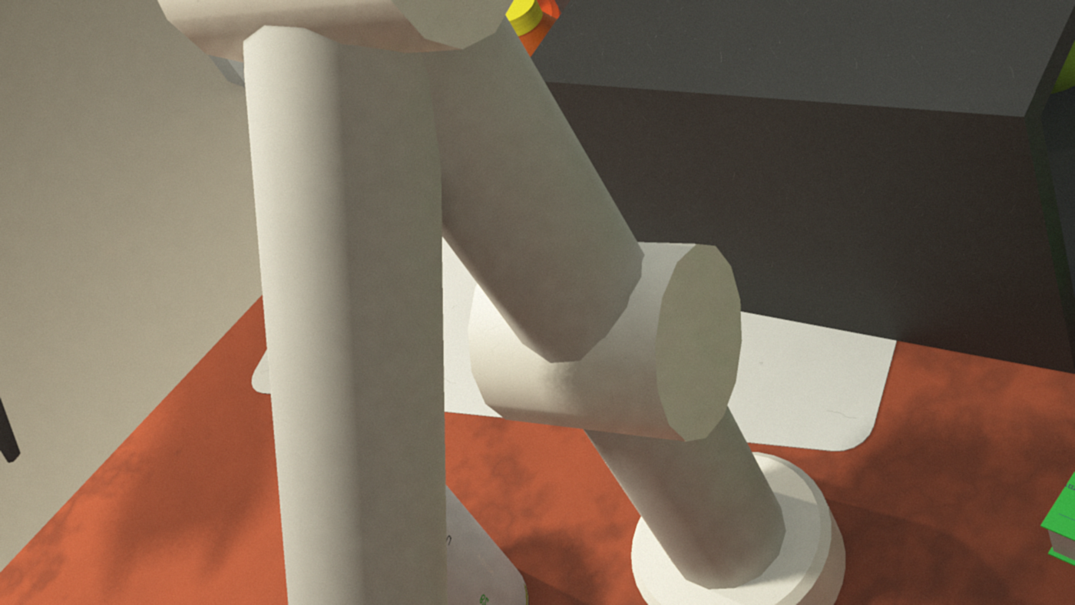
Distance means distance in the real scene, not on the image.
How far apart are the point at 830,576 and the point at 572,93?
26.3 cm

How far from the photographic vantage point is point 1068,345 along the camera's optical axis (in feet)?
2.011

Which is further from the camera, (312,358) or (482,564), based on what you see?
(482,564)

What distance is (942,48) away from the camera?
55.5 cm

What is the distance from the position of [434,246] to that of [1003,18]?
0.293 metres

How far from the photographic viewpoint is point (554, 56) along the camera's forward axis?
2.188 feet

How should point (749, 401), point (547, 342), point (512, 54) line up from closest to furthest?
1. point (512, 54)
2. point (547, 342)
3. point (749, 401)

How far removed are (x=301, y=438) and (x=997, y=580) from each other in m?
0.335

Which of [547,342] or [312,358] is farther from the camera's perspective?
[547,342]

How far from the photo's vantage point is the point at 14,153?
292.2 centimetres

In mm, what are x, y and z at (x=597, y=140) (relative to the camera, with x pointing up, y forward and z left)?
(84, 674, -31)

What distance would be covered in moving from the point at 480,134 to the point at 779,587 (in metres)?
0.288

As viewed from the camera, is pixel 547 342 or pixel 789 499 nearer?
pixel 547 342

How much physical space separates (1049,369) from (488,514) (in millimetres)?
300

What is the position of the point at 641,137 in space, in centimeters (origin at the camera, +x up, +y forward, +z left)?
(8.2, 65.2, -5.2)

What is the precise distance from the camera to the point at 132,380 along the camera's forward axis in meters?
2.216

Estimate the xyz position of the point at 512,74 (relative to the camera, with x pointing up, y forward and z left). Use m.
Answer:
(0.068, 0.392, 0.007)

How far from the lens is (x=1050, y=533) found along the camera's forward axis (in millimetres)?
566

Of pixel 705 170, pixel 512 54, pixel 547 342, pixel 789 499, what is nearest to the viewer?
pixel 512 54

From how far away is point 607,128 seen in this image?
66.1 centimetres

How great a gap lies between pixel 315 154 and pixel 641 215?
36.5 cm

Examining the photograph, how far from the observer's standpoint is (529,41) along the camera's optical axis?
841 mm

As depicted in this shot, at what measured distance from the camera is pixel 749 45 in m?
0.609
